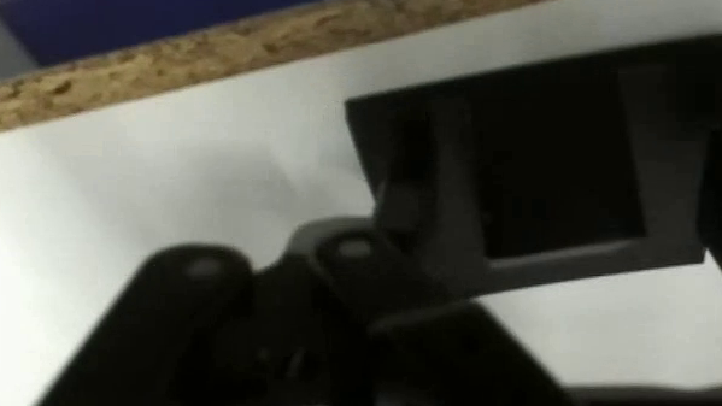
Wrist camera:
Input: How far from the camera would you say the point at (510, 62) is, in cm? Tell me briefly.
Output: Along the camera's viewing axis, the point at (510, 62) is 14.4 cm out.
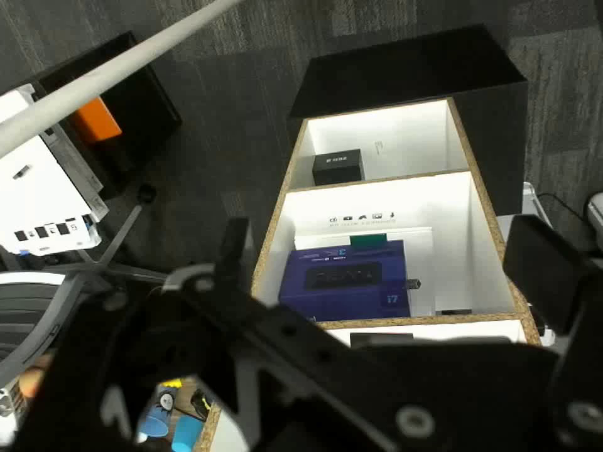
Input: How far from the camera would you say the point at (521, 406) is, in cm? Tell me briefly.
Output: Along the camera's viewing axis, the point at (521, 406) is 8.0 cm out.
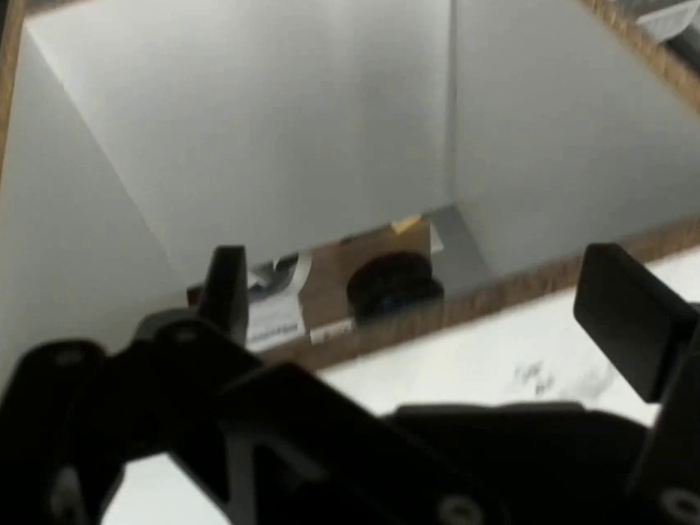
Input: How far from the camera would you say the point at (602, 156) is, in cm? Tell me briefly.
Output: Along the camera's viewing axis, the point at (602, 156) is 31.4 cm out.
